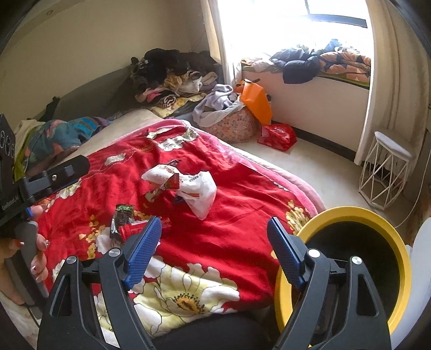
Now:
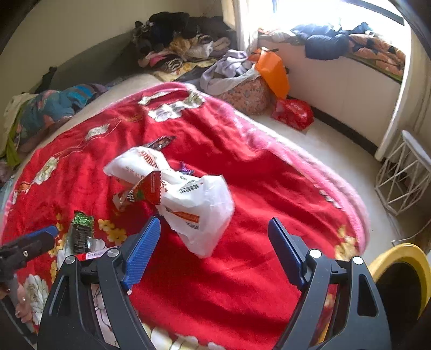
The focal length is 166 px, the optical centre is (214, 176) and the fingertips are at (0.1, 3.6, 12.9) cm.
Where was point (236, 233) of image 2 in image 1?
[220, 207]
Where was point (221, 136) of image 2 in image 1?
[210, 158]
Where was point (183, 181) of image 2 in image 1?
[190, 177]
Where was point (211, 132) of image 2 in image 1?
[204, 156]
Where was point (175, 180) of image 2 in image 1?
[185, 178]
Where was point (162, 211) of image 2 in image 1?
[180, 193]
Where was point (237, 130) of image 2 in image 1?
[220, 153]
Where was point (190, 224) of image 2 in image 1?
[195, 196]
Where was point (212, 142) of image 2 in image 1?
[205, 162]
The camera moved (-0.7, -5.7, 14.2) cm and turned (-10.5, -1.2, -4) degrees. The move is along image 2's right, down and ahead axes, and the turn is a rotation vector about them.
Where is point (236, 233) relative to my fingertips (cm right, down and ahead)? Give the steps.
In image 1: (220, 207)
Lens distortion: small
With the camera's turn undone = (220, 207) rotated by (10.5, 1.2, 4) degrees = (222, 177)
Disparity in y = 177 − 233 = -56 px
Pixels from centre = 177 − 176 = 1 px
Depth = (focal length × move down − pixels from centre × move ahead) ÷ disparity = (166 × (-5.7) − 1 × 14.2) ÷ (-56) = (-946.2 − 14.2) ÷ (-56) = -960.4 ÷ (-56) = 17.1 cm
Right of the camera ≈ 2.4 cm
Down from the camera ≈ 6.2 cm
From the fingertips = (right, down, depth) − fingertips = (2.4, 6.2, 17.1) − (0.1, 3.6, 12.9) = (2.3, 2.6, 4.2) cm
Is that point where the fingertips would close? no
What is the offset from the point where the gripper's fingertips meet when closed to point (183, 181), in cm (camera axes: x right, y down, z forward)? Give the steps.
In image 1: (190, 177)
Lens distortion: small
With the camera's turn undone = (190, 177) rotated by (10.5, 1.2, 4) degrees = (194, 145)
Disparity in y = 145 − 181 = -36 px
Pixels from centre = 145 − 176 = -31 px
Depth = (focal length × move down − pixels from centre × move ahead) ÷ disparity = (166 × (-5.7) − (-31) × 14.2) ÷ (-36) = (-946.2 − (-440.2)) ÷ (-36) = -506 ÷ (-36) = 14.1 cm
Right of the camera = (x − centre x) × depth ÷ focal length = (183 − 214) × 14.1 ÷ 166 = -2.6 cm
Down from the camera = (y − centre y) × depth ÷ focal length = (181 − 176) × 14.1 ÷ 166 = 0.4 cm
From the fingertips = (right, down, depth) − fingertips = (-2.6, 0.4, 14.1) − (0.1, 3.6, 12.9) = (-2.7, -3.2, 1.2) cm
Is that point where the fingertips would close? no
